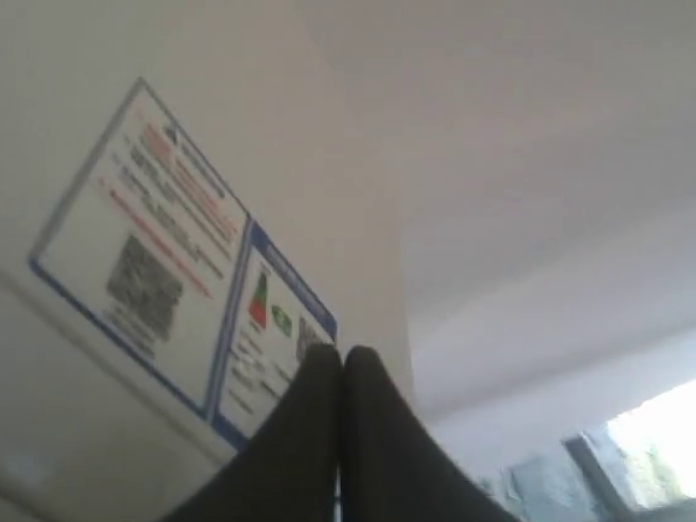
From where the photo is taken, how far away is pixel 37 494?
0.085 m

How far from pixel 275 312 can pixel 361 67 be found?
1.037ft

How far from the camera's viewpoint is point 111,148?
5.01 inches

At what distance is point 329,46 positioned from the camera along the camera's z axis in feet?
1.407

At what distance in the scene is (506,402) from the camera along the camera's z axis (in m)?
0.637

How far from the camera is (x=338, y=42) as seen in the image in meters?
0.428

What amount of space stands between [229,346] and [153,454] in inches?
1.42

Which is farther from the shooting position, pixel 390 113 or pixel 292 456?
pixel 390 113

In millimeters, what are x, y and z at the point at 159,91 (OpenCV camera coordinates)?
(-48, -43, 154)

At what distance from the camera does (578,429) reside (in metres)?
0.659

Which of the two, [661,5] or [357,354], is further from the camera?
[661,5]

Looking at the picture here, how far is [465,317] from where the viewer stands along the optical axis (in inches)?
22.76

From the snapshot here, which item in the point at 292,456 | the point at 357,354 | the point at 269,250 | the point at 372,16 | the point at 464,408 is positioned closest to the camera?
the point at 292,456

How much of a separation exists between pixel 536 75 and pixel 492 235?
0.460 ft

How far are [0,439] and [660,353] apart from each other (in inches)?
25.16

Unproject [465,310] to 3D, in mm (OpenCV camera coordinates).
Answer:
(109, 45, 573)

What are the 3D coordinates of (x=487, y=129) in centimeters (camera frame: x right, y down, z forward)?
(10.9, -10.2, 47.6)

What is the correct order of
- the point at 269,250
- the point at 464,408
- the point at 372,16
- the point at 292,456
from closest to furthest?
1. the point at 292,456
2. the point at 269,250
3. the point at 372,16
4. the point at 464,408

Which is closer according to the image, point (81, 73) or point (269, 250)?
point (81, 73)

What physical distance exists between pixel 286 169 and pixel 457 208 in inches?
12.65

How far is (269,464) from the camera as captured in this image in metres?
0.077

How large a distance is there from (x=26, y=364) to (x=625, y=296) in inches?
22.52

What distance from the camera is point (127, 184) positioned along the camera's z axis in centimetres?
12.8
